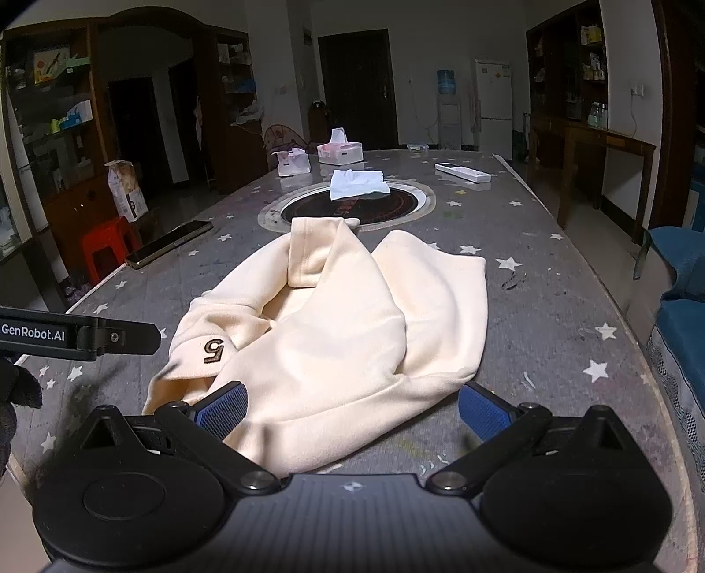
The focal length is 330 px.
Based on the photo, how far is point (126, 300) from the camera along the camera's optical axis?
13.80 inches

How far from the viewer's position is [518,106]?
3.551 meters

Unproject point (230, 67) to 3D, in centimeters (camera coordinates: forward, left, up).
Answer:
(295.5, 147.2, 285.8)

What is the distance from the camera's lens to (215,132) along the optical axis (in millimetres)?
3204

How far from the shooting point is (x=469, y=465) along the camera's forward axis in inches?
2.37

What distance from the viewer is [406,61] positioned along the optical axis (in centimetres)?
365.3

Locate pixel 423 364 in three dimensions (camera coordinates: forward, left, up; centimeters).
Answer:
(20.9, -4.6, -3.9)

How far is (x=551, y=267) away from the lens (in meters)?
0.313

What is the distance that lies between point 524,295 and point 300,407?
224 millimetres

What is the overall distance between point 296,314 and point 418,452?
136 mm

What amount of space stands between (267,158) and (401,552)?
175.59 inches

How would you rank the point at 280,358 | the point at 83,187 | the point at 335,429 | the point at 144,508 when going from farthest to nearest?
the point at 83,187, the point at 280,358, the point at 335,429, the point at 144,508

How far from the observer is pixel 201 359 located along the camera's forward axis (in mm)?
192

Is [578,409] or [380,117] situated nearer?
[578,409]

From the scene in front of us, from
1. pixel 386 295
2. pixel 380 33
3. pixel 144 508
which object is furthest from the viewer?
pixel 380 33

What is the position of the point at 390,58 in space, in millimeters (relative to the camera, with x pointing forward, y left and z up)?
(3665, -531, 3512)

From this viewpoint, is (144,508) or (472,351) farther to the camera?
(472,351)

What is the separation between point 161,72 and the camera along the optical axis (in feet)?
10.978

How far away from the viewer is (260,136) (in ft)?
12.232

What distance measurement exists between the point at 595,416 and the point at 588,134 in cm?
221.5

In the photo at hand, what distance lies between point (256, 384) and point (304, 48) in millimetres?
4883

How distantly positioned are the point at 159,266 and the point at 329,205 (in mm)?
302

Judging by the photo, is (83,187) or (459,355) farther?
(83,187)
